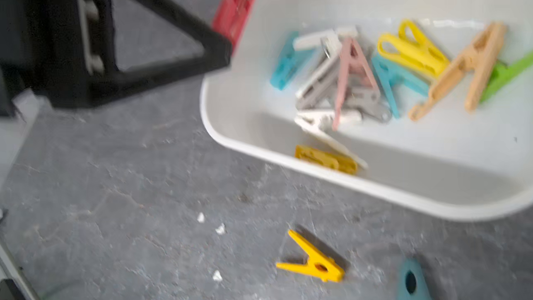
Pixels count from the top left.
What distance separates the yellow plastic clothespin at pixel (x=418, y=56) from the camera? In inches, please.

It's about 8.3 inches away.

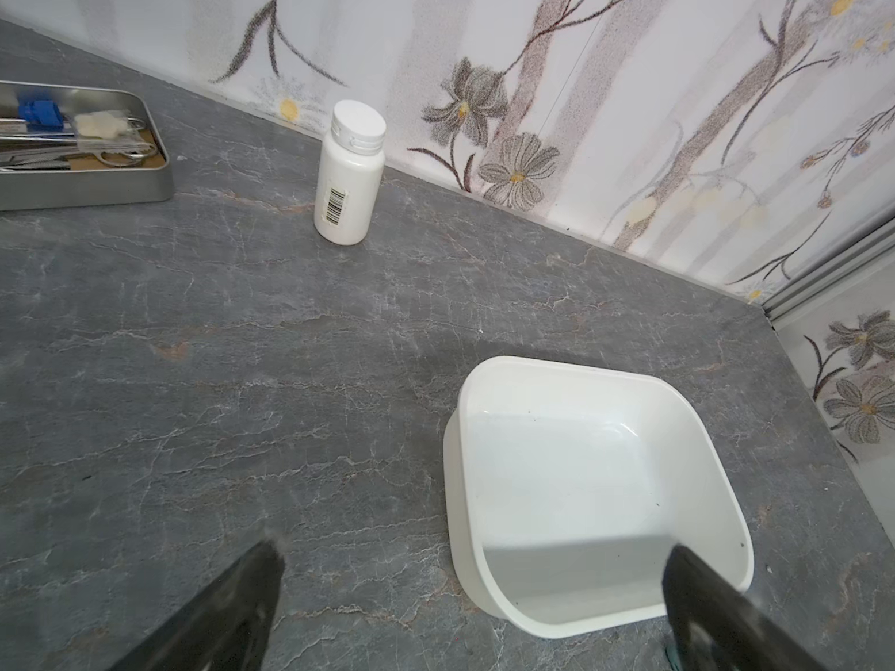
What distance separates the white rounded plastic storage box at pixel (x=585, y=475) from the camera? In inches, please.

It's about 13.5 inches away.

